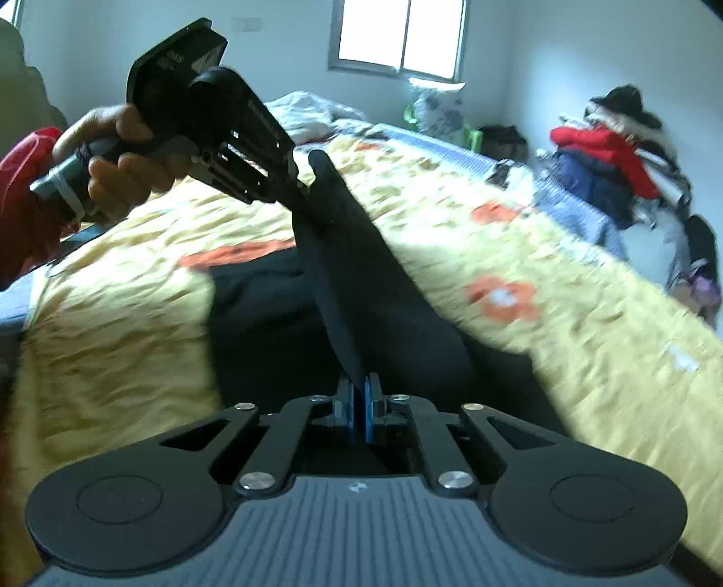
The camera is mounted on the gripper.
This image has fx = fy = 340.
Need the farther of the point at <335, 39> and the point at <122, 504> from the camera.
Answer:
The point at <335, 39>, by depth.
Which would the camera see as farther away: the point at <487, 105> or the bedspread at <113, 325>?
Answer:
The point at <487, 105> sits farther back.
Tell me how far into the scene the point at <275, 317> sits, measured from the camera.
Answer:
Roughly 29.5 centimeters.
Determine whether the point at <291, 385> is positioned farther from the camera than the point at <459, 176>.
Answer:
No
Report the depth value at the point at <417, 138>.
Answer:
That's 139.7 centimeters.
From the bedspread at <113, 325>, how far is the point at <275, 317>?
Answer:
Roughly 15.9 centimeters in a straight line.
